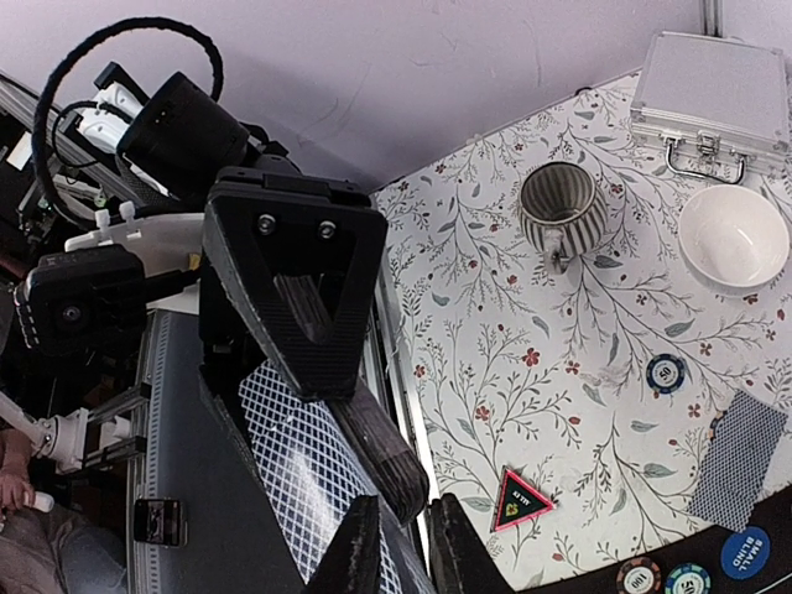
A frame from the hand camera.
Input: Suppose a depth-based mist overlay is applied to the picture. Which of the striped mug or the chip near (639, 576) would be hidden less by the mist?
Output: the chip
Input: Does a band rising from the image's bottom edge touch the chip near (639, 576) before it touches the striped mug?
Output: yes
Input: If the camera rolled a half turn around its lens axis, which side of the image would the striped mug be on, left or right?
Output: left
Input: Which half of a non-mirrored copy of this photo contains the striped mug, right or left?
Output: right
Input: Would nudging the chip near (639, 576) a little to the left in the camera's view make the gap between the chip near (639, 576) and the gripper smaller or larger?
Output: smaller
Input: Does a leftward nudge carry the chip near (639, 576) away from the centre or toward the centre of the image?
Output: toward the centre
